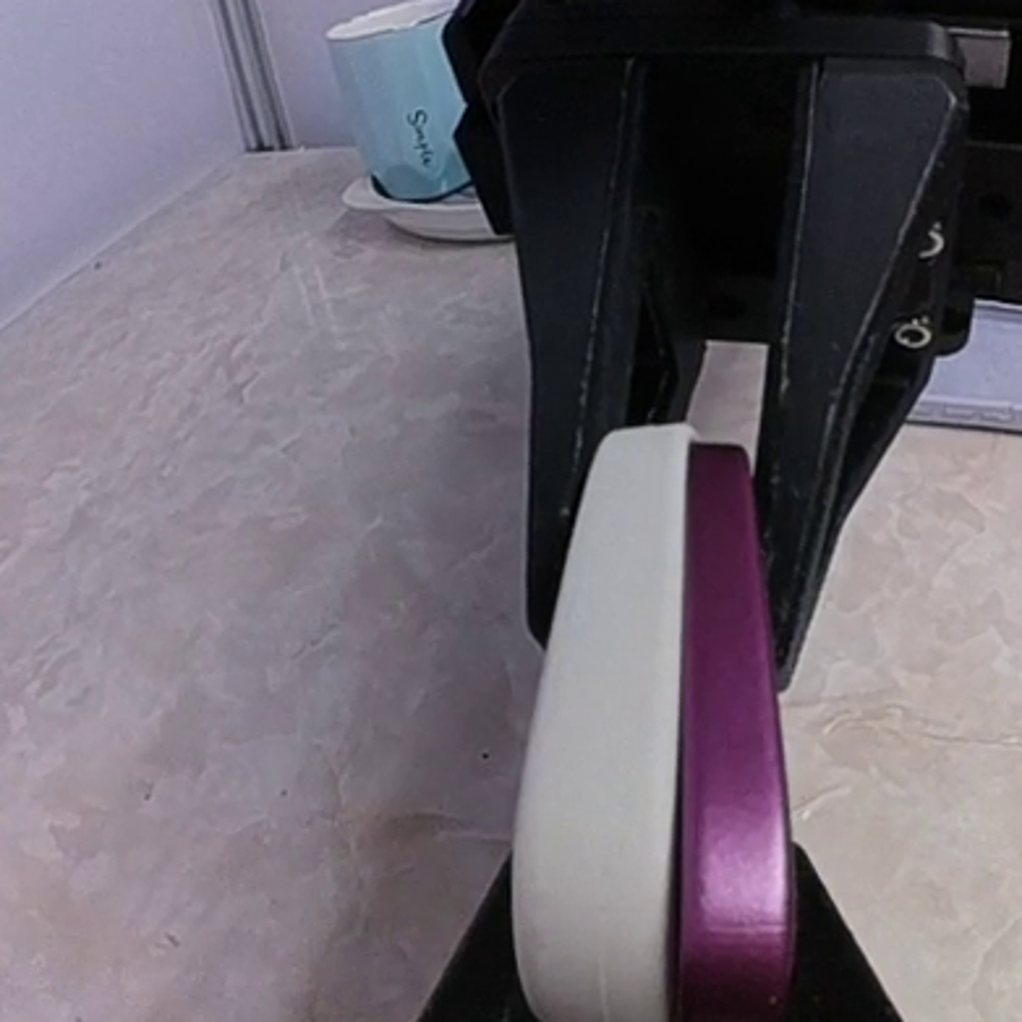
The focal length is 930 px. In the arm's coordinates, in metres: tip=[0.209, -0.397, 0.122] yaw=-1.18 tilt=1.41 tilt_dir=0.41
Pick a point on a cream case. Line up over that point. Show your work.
Cream case: pixel (599, 767)
Going straight down, the gripper lands at: (651, 881)
Offset right in the image ≈ 0.000 m
Offset up in the image ≈ -0.010 m (measured in the arm's xy plane; from this camera angle, the point appears above the landing spot)
Image right, in the arm's axes = (cos(yaw), sin(yaw)) = (cos(-1.18), sin(-1.18)) = (0.381, -0.925)
Image up, in the arm's axes = (-sin(yaw), cos(yaw)) = (0.925, 0.381)
Move = offset right * image right + offset up * image up = 0.000 * (0.381, -0.925) + (-0.010) * (0.925, 0.381) = (-0.009, -0.004) m
Target = tip + move = (0.209, -0.397) + (-0.009, -0.004) = (0.200, -0.401) m
Length of the move = sqrt((-0.009)^2 + (-0.004)^2) = 0.010 m
Lined up before moving (within 0.02 m)? 0.010 < 0.02, so yes
